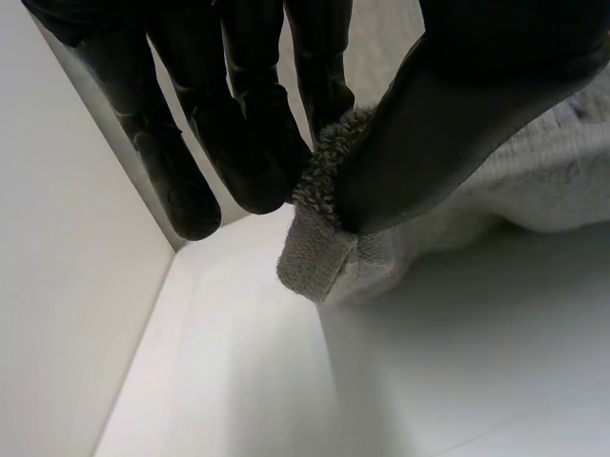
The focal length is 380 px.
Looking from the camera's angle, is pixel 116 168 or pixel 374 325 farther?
pixel 116 168

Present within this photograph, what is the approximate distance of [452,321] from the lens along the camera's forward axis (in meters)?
0.28

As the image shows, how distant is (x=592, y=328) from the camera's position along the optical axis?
9.20 inches

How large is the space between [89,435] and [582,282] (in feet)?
1.35

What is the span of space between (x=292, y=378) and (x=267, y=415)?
1.36 inches

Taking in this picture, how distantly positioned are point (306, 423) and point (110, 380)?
225 mm

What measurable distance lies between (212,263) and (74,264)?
0.20 metres

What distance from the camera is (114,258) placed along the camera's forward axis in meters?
0.48

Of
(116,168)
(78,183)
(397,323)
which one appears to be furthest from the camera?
(116,168)

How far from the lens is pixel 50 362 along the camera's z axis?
31.0 cm

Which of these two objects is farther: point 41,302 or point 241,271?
point 241,271

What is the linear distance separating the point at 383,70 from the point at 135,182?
0.47m

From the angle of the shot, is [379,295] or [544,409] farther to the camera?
[379,295]

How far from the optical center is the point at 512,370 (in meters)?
0.23

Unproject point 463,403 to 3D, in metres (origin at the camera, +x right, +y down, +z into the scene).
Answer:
(0.094, 0.103, 0.222)

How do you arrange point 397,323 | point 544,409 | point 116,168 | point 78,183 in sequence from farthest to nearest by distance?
point 116,168 > point 78,183 > point 397,323 > point 544,409

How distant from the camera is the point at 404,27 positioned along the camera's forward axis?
62.2cm

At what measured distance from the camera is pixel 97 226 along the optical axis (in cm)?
47.0

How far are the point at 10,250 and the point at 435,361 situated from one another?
1.179ft

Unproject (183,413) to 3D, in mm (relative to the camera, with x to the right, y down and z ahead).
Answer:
(-102, 152, 309)

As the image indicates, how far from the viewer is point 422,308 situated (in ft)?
1.01

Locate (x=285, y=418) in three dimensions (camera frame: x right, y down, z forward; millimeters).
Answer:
(-15, 133, 264)

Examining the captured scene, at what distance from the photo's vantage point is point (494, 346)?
25.0 cm
